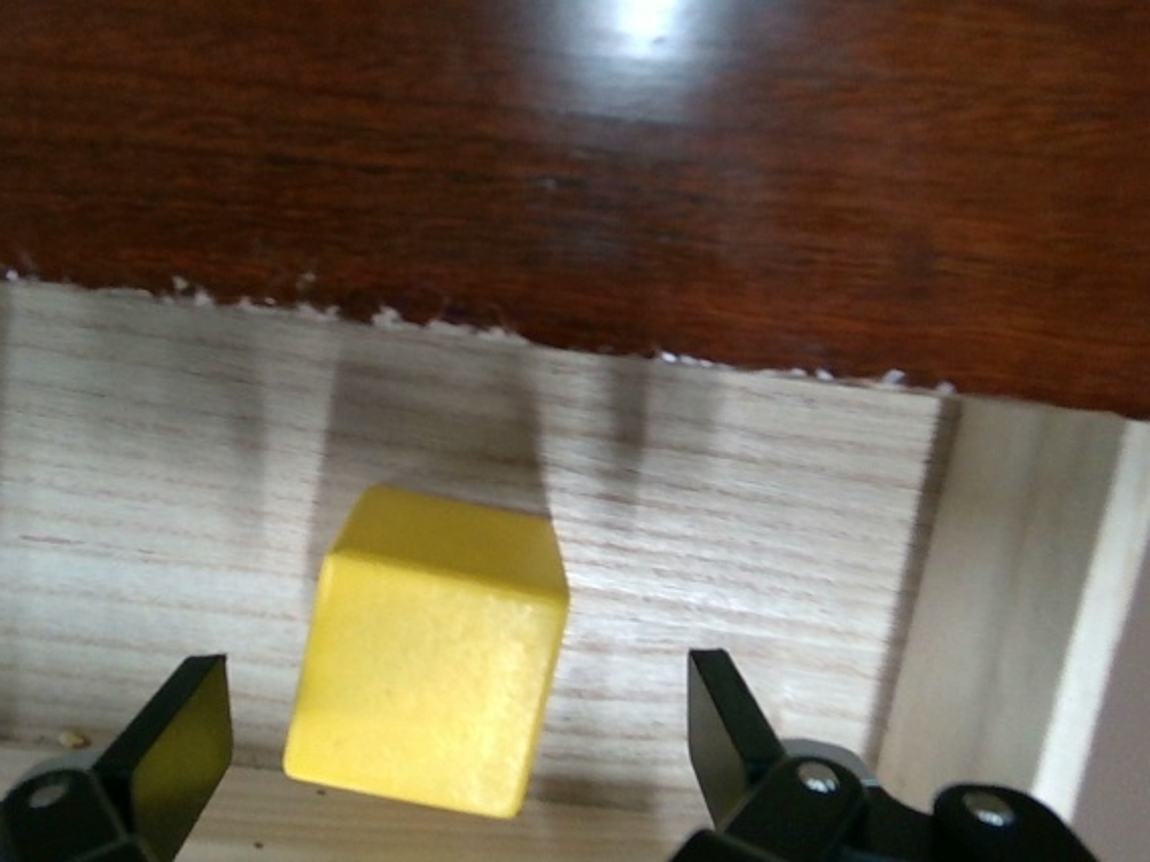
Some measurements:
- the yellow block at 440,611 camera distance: 15.0cm
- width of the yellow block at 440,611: 4.7cm
